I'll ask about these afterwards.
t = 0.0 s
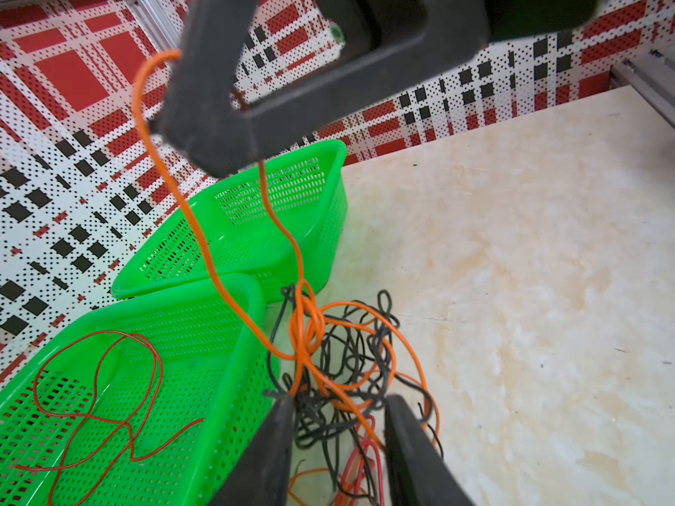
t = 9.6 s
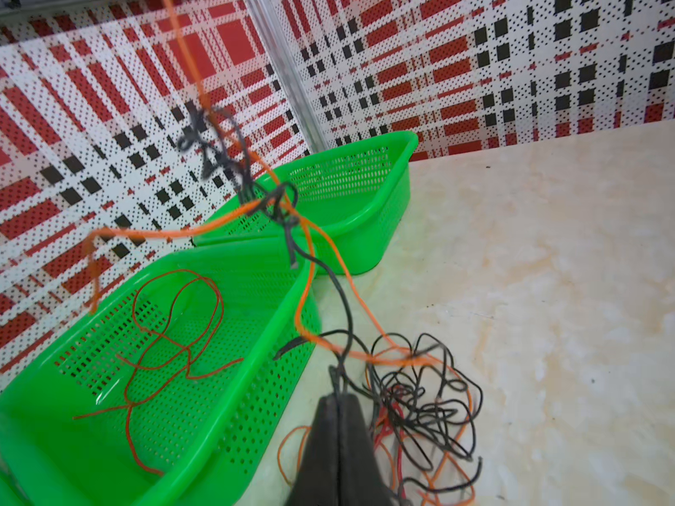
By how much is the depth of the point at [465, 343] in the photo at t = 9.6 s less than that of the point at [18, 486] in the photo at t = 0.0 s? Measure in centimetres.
7.1 cm.

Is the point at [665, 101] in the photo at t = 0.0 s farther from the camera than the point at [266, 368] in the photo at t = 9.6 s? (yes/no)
Yes.

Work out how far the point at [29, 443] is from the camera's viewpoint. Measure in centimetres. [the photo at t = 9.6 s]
About 24.9 cm.

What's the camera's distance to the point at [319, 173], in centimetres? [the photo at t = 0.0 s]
About 49.0 cm.

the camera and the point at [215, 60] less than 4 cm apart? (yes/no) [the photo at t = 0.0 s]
No.

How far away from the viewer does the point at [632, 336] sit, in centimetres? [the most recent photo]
About 21.0 cm.

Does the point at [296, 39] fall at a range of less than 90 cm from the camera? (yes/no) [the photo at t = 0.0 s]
Yes.

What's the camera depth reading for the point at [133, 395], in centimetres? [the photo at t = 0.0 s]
About 38.4 cm.

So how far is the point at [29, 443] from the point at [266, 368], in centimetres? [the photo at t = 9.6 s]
About 21.7 cm.

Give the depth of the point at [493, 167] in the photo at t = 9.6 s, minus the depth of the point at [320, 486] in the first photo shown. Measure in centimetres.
23.8 cm.

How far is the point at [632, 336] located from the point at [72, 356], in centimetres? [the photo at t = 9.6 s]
About 61.2 cm.

